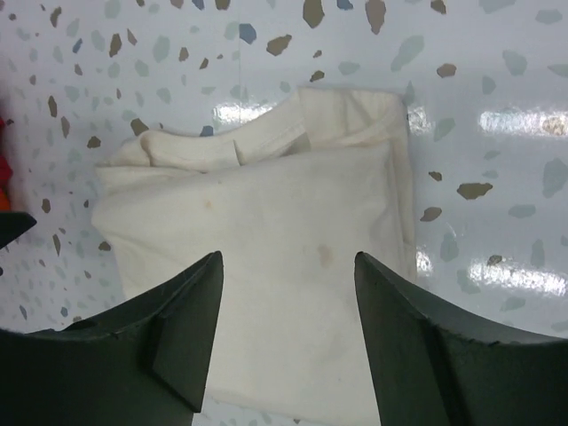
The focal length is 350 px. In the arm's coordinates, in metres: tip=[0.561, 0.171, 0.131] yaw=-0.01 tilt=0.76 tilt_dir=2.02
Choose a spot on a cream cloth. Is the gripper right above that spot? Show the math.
Cream cloth: at (295, 191)
Spot straight below the gripper: (340, 220)
Offset right in the image ~ -0.030 m
Offset up in the image ~ 0.018 m
Image right, in the arm's axes = (cos(yaw), sin(yaw)) = (cos(-0.01), sin(-0.01)) = (1.000, -0.010)
Image up, in the arm's axes = (-sin(yaw), cos(yaw)) = (0.010, 1.000)
Move = offset right * image right + offset up * image up = -0.030 * (1.000, -0.010) + 0.018 * (0.010, 1.000) = (-0.030, 0.018) m
Goal = tip + move = (0.561, 0.171) + (-0.030, 0.018) = (0.531, 0.189) m
Length of the move = sqrt((-0.030)**2 + 0.018**2) = 0.035 m
Lined up (within 0.02 m)? 0.035 >= 0.02, so no
